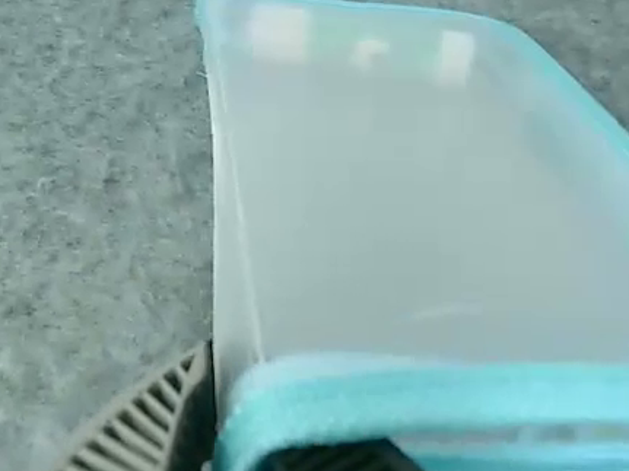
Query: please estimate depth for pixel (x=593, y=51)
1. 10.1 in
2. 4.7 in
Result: 1.
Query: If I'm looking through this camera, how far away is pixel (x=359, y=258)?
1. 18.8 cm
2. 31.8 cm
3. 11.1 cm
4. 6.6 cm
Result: 1.
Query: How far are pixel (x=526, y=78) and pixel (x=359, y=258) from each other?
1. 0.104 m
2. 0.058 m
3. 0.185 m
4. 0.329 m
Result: 1.
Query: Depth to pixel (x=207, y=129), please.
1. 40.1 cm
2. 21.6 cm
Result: 2.
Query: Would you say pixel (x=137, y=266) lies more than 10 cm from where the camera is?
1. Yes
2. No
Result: 1.
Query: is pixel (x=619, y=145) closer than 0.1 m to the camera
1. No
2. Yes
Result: 1.
